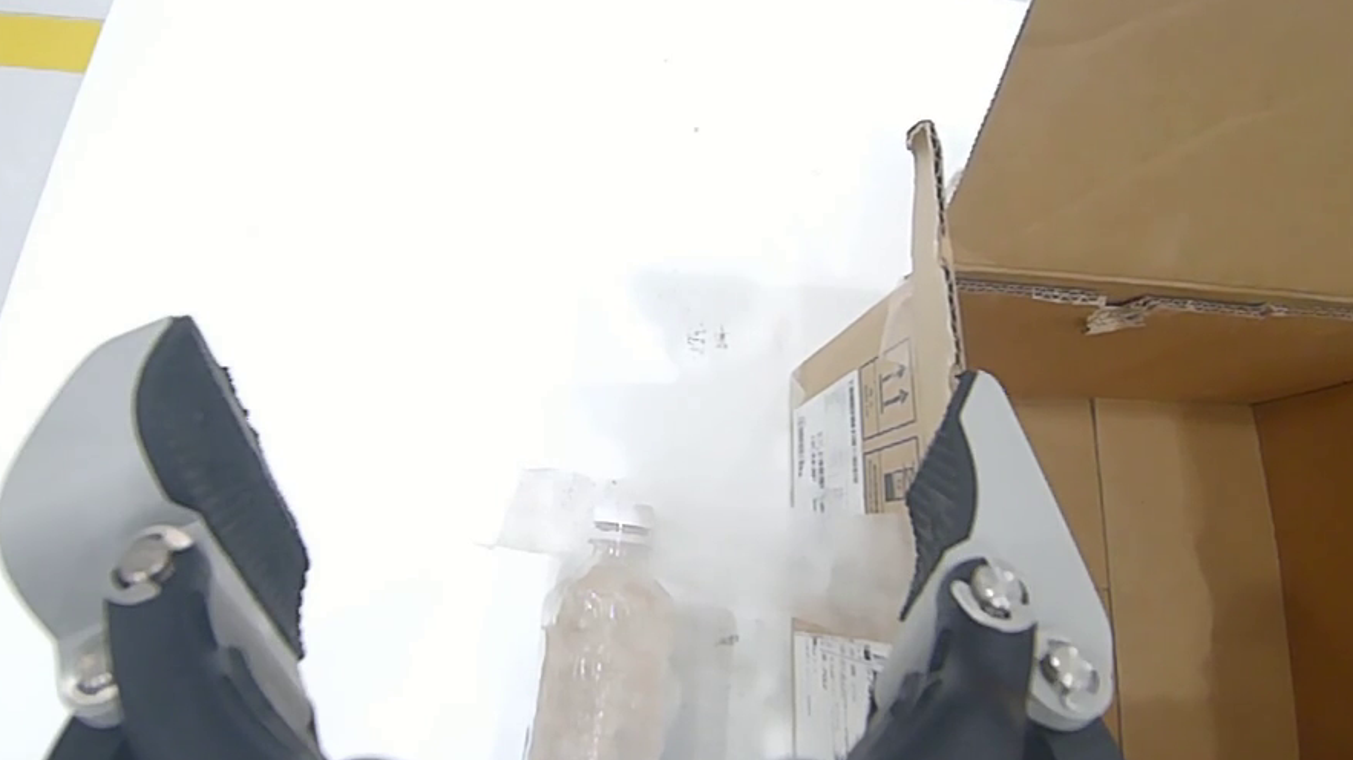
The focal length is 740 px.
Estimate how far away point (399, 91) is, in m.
0.463
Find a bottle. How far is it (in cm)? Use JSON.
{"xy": [604, 704], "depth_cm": 37.7}
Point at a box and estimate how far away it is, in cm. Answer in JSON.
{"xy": [1264, 236], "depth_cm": 25.6}
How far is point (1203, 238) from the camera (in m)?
0.258
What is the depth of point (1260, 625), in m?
0.392
